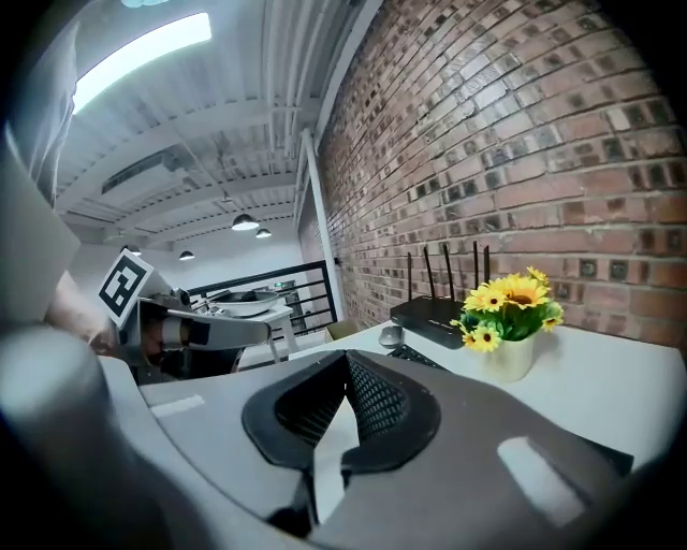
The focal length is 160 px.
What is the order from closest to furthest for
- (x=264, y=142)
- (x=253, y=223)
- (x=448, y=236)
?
(x=448, y=236) < (x=264, y=142) < (x=253, y=223)

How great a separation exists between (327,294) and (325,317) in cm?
31.9

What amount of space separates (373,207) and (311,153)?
123.8 cm

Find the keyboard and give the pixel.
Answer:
(414, 358)

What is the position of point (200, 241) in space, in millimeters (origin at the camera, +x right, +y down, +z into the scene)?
(-4462, -964, 3986)

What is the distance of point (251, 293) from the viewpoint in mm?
985

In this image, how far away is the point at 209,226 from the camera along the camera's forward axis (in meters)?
3.886

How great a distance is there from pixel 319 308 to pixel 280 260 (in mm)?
3431

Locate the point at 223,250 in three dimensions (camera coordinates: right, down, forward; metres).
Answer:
(-3.676, -0.654, 4.250)

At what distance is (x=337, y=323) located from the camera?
1.645m

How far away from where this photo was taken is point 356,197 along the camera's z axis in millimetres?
1136

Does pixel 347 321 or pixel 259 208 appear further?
pixel 259 208

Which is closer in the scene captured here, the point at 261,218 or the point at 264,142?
the point at 264,142

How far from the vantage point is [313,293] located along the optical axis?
82.73 inches

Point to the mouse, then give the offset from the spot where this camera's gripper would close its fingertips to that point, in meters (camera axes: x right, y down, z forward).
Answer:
(391, 335), offset (0.130, 0.113, 0.290)

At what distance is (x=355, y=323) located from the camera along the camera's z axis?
1.660 m

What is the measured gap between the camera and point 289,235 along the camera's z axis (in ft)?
16.432

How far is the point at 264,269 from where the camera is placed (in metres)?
4.835

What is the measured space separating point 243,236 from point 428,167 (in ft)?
17.541
